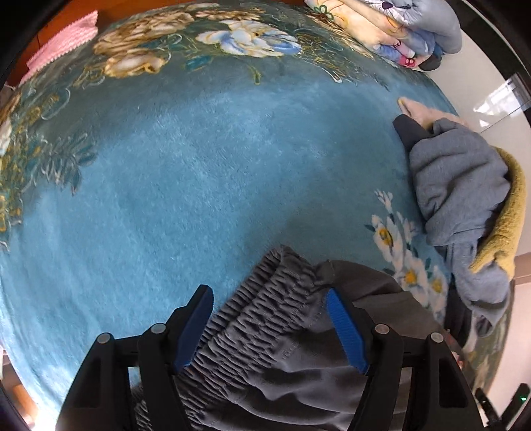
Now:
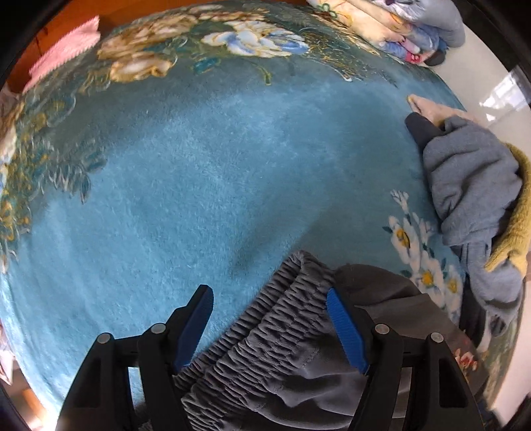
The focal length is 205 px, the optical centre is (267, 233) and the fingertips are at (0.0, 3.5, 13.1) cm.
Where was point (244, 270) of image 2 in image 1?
[225, 262]
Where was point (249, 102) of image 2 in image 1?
[236, 101]
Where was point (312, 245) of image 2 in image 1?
[292, 241]
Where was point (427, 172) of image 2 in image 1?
[412, 173]
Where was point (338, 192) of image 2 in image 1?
[321, 190]
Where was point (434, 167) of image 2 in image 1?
[420, 168]
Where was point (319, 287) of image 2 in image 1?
[299, 281]
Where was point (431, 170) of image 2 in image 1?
[417, 171]
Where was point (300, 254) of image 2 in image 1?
[280, 248]
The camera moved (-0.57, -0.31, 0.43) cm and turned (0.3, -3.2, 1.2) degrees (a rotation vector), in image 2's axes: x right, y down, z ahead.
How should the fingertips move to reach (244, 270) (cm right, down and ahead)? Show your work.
Same point in image 1: (225, 262)
Lens distortion: small
Without the rotation = (225, 262) rotated by (-0.3, 3.2, -1.2) degrees = (237, 264)
Parallax in x = 237 - 244 = -7 px, too small to triangulate
Depth by eye ≈ 14.3 cm
Right of the camera = (x - centre x) × depth / focal length = (244 - 267) × 14.3 / 205 = -1.6 cm
Down from the camera = (y - centre y) × depth / focal length = (270 - 233) × 14.3 / 205 = 2.6 cm
Offset = (right, down, depth) - fingertips = (-1.6, 2.6, 14.3) - (0.0, 3.5, 13.1) = (-1.6, -0.9, 1.2) cm
Between the fingers? maybe
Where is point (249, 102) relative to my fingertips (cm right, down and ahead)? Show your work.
Same point in image 1: (236, 101)
Lens distortion: too large to triangulate
Depth by eye ≈ 18.2 cm
Right of the camera ≈ -2.0 cm
Down from the camera ≈ -13.7 cm
Offset = (right, down, depth) - fingertips = (-2.0, -13.7, 18.2) - (0.0, 3.5, 13.1) = (-2.0, -17.2, 5.1) cm
Between the fingers? no
